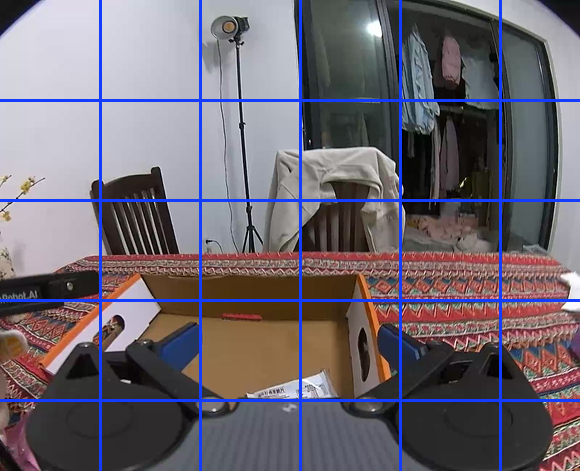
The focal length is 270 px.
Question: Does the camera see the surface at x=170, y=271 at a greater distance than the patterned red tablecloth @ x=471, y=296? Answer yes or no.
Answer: Yes

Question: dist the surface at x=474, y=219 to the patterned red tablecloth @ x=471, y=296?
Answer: 3558 mm

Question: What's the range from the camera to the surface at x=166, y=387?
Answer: 61 mm

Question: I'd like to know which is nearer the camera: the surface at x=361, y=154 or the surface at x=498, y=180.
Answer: The surface at x=361, y=154

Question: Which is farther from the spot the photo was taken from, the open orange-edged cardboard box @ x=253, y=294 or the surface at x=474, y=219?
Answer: The surface at x=474, y=219

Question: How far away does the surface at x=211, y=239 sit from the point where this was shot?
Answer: 1592 mm

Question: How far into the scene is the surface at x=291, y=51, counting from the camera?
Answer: 1441 mm

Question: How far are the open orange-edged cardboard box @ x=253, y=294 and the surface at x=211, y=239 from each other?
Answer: 1318 mm

